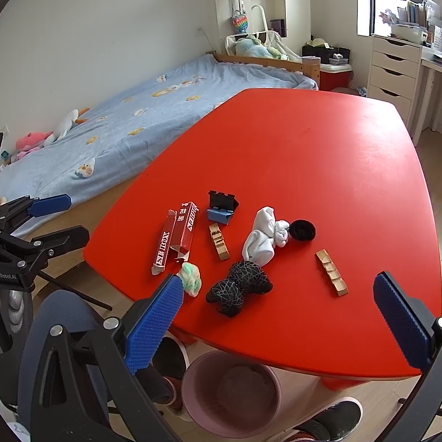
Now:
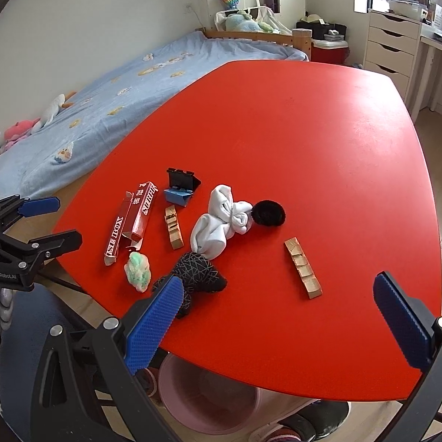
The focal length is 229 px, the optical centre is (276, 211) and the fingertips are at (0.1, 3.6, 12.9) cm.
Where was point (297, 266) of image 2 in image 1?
[328, 271]
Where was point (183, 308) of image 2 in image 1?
[236, 307]
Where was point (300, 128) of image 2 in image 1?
[319, 157]
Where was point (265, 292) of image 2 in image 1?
[303, 292]
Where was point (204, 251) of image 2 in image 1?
[254, 260]
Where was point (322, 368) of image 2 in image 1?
[351, 351]
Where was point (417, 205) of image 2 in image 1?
[420, 224]
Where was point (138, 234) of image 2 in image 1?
[185, 247]
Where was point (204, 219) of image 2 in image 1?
[255, 234]
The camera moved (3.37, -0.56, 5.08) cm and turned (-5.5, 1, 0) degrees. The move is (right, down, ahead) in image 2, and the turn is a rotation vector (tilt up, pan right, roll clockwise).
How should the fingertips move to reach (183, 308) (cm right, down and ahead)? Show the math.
In image 1: (236, 307)
Lens distortion: too large to triangulate
Depth by eye ~ 16.0 cm
Right of the camera ~ -7.4 cm
Down from the camera ~ 7.7 cm
From the fingertips = (right, down, depth) - fingertips = (-7.4, 7.7, 16.0) - (0.1, 3.6, 12.9) = (-7.5, 4.1, 3.1) cm
Would the fingertips close on that exact spot? no
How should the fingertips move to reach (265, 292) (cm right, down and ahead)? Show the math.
In image 1: (303, 292)
Lens distortion: too large to triangulate
Depth by eye ~ 18.4 cm
Right of the camera ~ -0.9 cm
Down from the camera ~ 6.8 cm
From the fingertips = (right, down, depth) - fingertips = (-0.9, 6.8, 18.4) - (0.1, 3.6, 12.9) = (-1.0, 3.2, 5.5) cm
Would the fingertips close on that exact spot? no
